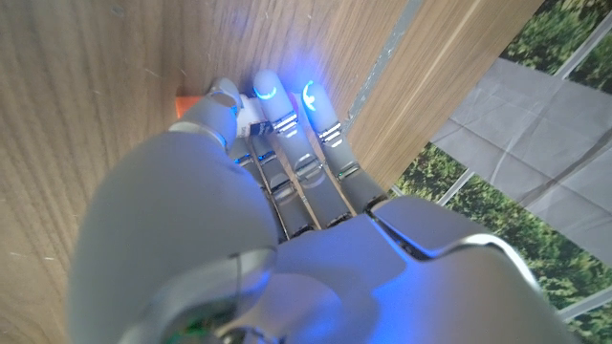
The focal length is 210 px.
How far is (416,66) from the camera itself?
0.238 meters

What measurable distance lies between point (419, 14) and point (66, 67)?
24.9 cm

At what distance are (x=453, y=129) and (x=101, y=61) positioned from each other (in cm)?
46.2

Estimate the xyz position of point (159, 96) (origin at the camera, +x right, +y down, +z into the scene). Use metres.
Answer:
(-0.085, -0.044, 0.127)

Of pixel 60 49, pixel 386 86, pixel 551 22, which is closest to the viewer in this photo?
pixel 60 49

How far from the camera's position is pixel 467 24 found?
9.31 inches

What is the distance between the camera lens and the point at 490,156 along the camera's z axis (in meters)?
0.344

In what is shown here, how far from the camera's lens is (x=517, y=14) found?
280mm

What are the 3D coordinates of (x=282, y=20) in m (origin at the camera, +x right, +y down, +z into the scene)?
(-0.012, -0.091, 0.136)

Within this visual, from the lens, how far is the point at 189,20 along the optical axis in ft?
0.368

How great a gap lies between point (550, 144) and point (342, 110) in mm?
310

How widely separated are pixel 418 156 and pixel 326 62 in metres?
0.337

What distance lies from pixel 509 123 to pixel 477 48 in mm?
125

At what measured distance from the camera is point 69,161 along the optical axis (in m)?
0.125

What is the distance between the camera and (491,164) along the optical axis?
1.125ft

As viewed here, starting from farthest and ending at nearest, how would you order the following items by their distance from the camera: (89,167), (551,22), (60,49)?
1. (551,22)
2. (89,167)
3. (60,49)

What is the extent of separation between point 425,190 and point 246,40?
416 millimetres

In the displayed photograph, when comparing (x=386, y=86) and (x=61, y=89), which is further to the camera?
(x=386, y=86)

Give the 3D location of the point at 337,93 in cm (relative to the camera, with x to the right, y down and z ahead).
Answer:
(3.4, -7.2, 20.1)

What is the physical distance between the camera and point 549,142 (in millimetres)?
296

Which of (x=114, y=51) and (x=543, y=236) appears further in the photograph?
(x=543, y=236)

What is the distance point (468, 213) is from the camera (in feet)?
1.214

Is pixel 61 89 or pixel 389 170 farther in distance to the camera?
pixel 389 170
